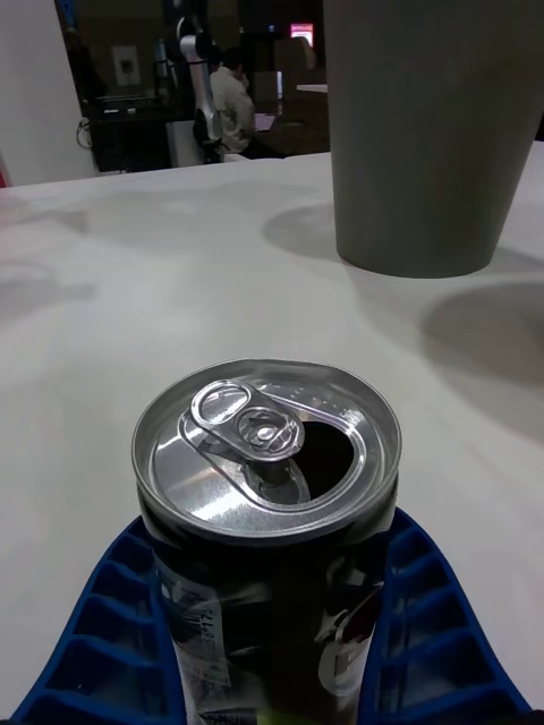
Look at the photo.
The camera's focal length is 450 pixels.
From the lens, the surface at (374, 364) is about 28 cm away.
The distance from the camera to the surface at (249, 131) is 366 cm.
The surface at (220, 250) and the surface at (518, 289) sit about 29 cm from each other.
